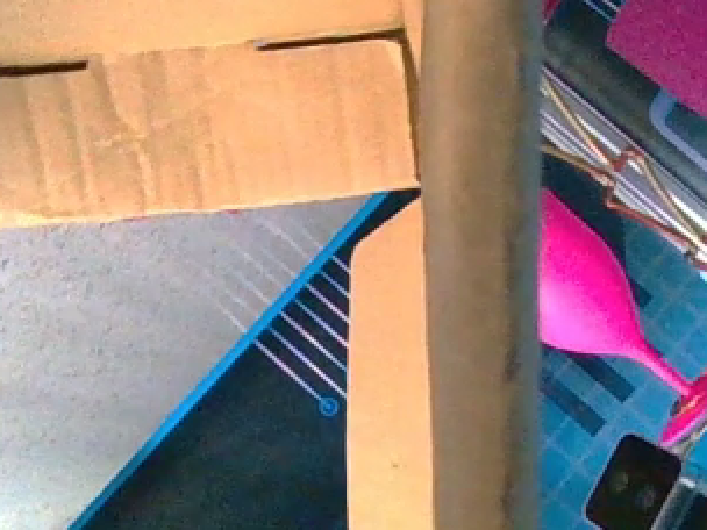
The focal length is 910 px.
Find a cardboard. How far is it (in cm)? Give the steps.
Position in the image: (194, 126)
Edges: (165, 51), (179, 211)
Apparent size = sqrt((179 - 165)^2 + (211 - 51)^2) = 161 px
True size ≈ 4.9 cm
Distance from the camera = focal length * true size / apparent size = 910 * 4.9 / 161 = 27.7 cm
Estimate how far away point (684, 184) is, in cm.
86.6
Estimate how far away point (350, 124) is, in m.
0.282
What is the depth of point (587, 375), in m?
0.875
